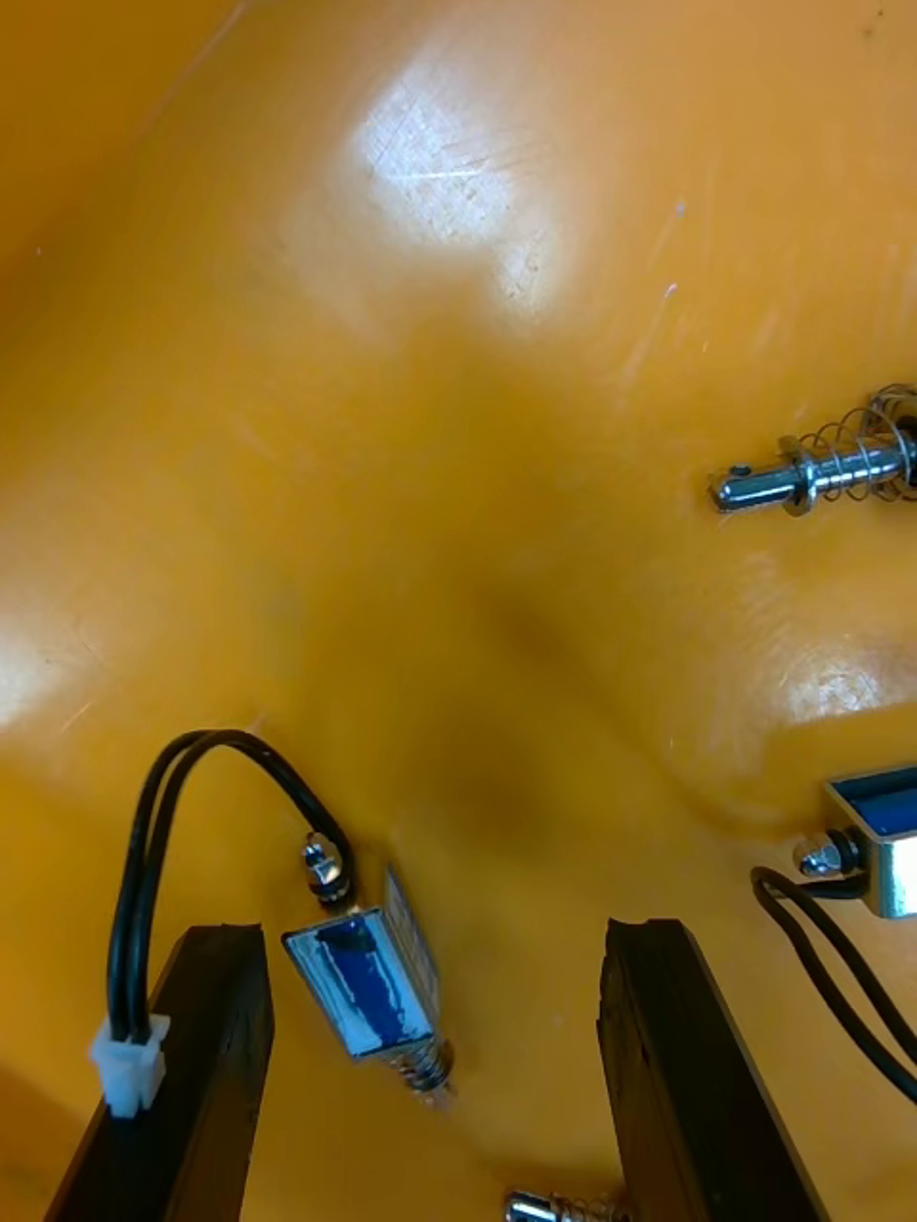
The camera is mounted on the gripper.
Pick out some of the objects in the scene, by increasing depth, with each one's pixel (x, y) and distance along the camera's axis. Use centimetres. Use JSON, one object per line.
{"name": "small metal solenoid", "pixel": [872, 449], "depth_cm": 8.9}
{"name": "small metal solenoid", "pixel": [870, 839], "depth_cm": 10.1}
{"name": "small metal solenoid", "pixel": [371, 969], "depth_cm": 10.9}
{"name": "small metal solenoid", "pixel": [518, 1205], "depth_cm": 13.7}

